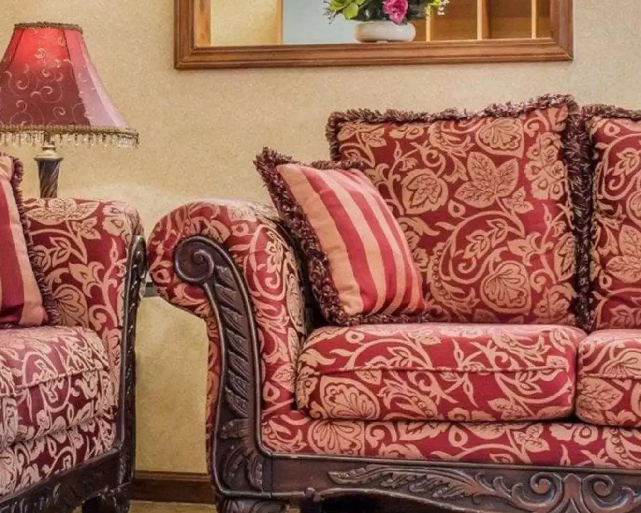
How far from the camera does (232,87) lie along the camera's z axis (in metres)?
4.08

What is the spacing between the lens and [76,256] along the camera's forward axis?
3126 mm

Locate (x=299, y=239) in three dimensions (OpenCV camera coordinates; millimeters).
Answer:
(-46, -38, 3248)

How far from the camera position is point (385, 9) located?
398 centimetres

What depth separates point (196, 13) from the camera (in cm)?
409

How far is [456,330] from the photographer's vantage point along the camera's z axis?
10.1 ft

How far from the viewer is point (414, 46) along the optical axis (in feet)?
13.0

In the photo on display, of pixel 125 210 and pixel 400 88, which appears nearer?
pixel 125 210

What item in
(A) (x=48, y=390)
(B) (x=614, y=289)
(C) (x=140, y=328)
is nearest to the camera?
(A) (x=48, y=390)

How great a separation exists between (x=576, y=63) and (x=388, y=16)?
0.52m

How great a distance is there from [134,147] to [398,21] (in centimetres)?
82

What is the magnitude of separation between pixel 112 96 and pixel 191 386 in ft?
2.79

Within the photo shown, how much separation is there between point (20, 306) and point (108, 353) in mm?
213

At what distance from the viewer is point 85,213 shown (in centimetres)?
317

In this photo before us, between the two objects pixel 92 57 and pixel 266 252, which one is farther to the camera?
pixel 92 57

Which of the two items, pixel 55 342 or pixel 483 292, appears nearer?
pixel 55 342

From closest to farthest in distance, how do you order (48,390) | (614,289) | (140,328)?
1. (48,390)
2. (614,289)
3. (140,328)

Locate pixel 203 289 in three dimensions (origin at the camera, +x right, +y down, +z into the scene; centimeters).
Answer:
(-25, 7, 309)

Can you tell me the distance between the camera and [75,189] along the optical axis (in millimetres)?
4156

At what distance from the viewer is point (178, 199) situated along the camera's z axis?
13.4ft

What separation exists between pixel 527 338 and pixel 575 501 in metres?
0.34

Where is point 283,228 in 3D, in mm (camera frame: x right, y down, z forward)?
(-84, -64, 3297)

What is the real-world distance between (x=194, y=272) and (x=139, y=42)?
4.15 feet
